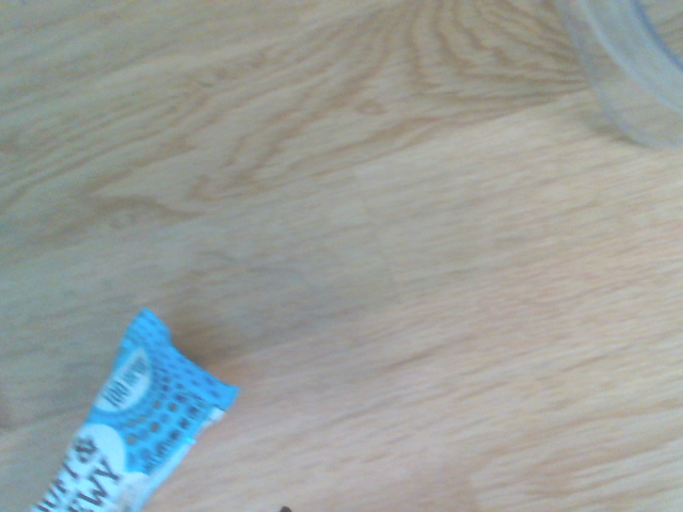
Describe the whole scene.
A blue and white wrapped item with dark printing lies at the lower left, running out of view. Part of a clear, curved object shows in the top right corner. The rest of the view is mostly bare, light wood-grain surface, and the picture is a bit blurry.

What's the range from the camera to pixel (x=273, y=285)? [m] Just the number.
0.235

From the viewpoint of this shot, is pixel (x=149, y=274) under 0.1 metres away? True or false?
False.

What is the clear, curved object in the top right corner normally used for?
It looks like a clear plastic container, which would normally be used for holding things.

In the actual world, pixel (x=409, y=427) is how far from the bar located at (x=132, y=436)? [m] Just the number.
0.095

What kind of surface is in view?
It is a light brown surface with a wood grain pattern.

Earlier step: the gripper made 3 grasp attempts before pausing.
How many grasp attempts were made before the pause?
3 attempts

